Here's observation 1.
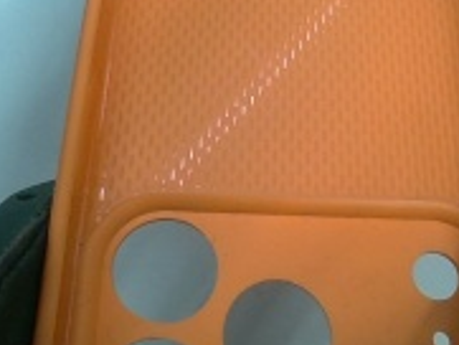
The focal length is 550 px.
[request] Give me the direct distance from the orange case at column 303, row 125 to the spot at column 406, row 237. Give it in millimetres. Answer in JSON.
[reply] {"answer_mm": 23}
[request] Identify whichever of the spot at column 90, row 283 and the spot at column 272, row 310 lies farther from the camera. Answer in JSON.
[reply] {"answer": "spot at column 272, row 310"}
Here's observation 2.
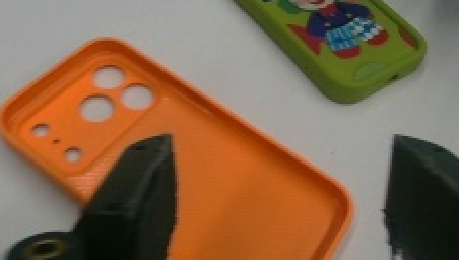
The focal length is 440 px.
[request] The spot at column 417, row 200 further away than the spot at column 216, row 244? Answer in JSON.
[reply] {"answer": false}
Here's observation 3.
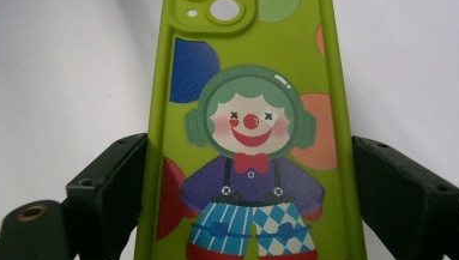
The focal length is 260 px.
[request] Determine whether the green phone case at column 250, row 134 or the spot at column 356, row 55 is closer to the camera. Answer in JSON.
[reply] {"answer": "green phone case at column 250, row 134"}
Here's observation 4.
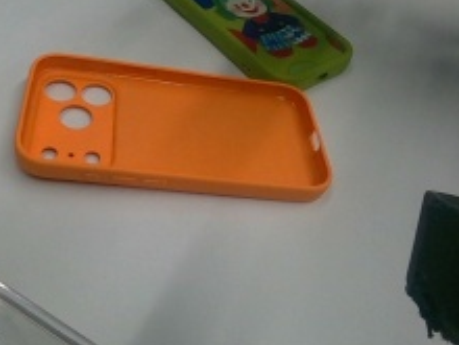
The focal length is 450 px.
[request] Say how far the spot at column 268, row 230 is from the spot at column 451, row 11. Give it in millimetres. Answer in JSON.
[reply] {"answer_mm": 293}
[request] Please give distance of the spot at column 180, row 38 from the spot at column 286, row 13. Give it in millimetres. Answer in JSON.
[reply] {"answer_mm": 79}
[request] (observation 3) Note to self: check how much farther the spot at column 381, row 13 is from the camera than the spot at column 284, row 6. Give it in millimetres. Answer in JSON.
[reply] {"answer_mm": 106}
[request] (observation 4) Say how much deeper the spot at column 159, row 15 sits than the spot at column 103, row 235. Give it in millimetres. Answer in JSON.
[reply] {"answer_mm": 109}
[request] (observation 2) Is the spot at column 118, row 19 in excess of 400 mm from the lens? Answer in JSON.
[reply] {"answer": false}
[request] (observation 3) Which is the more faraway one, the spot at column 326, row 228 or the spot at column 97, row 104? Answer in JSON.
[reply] {"answer": "spot at column 97, row 104"}
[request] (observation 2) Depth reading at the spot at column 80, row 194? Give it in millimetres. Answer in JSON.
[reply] {"answer_mm": 184}
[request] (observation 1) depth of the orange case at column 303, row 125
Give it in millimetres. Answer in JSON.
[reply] {"answer_mm": 86}
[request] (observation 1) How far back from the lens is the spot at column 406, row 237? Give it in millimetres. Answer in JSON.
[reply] {"answer_mm": 79}
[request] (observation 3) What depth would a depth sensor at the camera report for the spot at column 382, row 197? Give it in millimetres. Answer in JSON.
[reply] {"answer_mm": 71}
